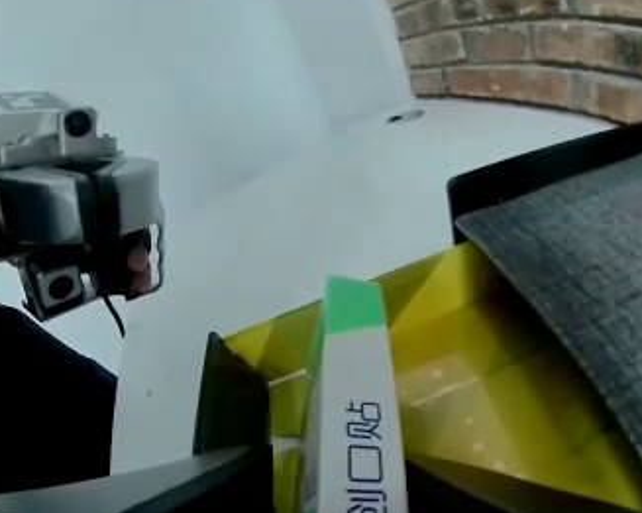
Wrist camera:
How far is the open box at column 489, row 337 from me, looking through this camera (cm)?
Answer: 13.0 centimetres.
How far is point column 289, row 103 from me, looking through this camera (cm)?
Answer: 55.1 centimetres.
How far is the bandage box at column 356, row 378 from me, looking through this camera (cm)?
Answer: 8.2 centimetres.
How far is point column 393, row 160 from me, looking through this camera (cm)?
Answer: 36.9 centimetres.
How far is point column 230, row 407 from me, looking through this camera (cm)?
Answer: 11.7 centimetres.
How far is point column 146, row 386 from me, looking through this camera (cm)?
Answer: 21.5 centimetres.
